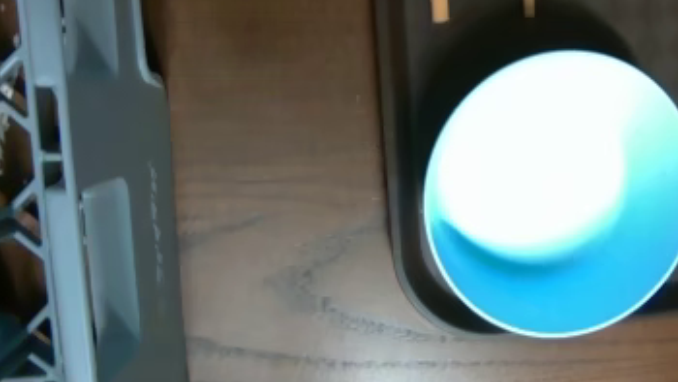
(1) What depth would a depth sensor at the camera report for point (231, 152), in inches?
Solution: 11.5 inches.
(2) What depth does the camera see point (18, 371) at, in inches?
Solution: 11.3 inches.
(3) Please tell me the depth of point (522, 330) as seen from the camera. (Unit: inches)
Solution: 10.1 inches.
